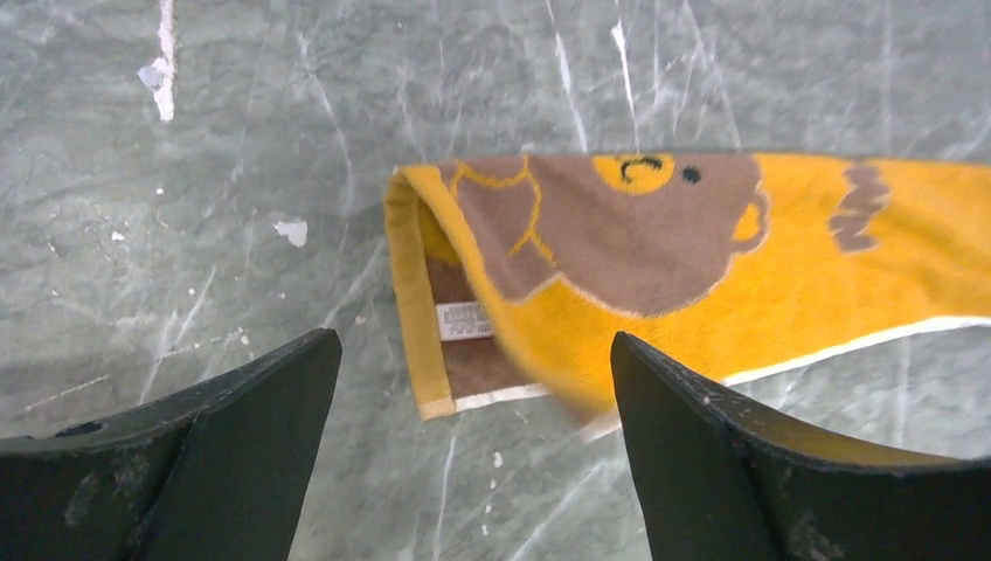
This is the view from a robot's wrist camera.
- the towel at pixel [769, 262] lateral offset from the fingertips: 6 in right
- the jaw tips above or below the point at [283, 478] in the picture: above
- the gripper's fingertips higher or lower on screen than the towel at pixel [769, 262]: lower
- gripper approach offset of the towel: 4 in
